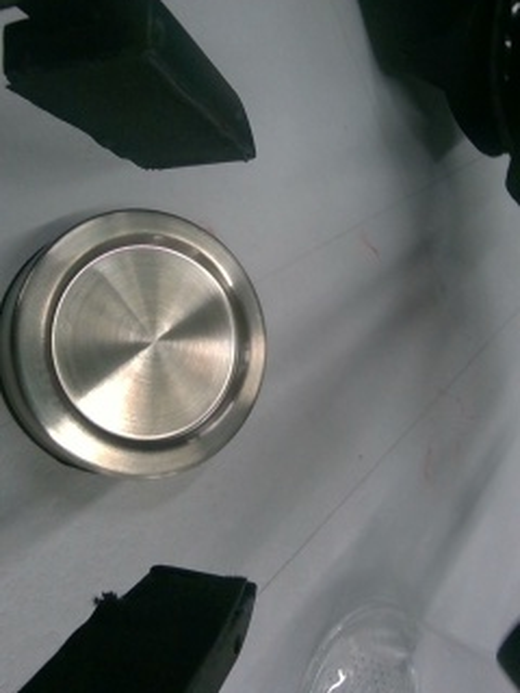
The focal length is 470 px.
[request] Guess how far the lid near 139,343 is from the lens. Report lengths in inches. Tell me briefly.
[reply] Looks like 4.9 inches.
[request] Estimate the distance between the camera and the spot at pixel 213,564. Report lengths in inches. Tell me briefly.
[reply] 6.0 inches, roughly.
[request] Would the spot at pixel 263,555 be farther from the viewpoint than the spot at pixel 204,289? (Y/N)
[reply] Y
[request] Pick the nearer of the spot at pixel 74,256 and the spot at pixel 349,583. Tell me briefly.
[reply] Going with the spot at pixel 74,256.
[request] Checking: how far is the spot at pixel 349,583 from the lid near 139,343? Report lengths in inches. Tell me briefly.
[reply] The distance is about 5.2 inches.
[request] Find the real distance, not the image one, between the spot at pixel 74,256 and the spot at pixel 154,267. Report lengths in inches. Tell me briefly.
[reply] About 0.8 inches apart.
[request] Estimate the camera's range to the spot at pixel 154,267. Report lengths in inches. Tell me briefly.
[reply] The depth is 5.0 inches.
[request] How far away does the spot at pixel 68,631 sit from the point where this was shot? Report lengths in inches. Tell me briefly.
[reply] Close to 5.0 inches.
